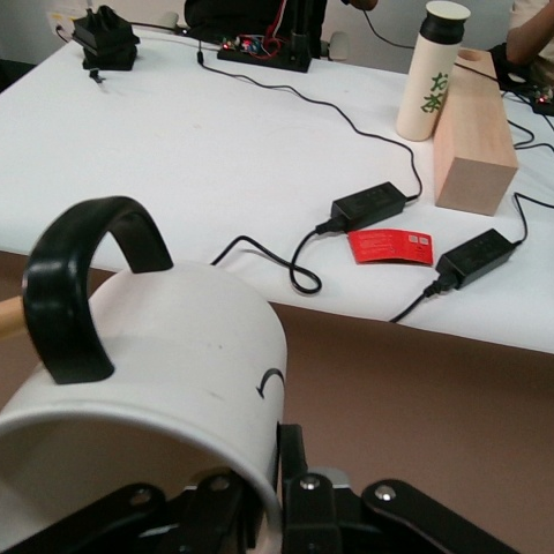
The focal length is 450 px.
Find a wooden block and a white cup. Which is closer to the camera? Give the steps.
Wooden block: at (476, 162), depth ≈ 62.1 cm
White cup: at (188, 406), depth ≈ 10.9 cm
Depths: 10.9 < 62.1
Closer to the camera: white cup
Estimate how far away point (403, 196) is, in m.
0.657
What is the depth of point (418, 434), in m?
0.447
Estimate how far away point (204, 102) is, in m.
0.813
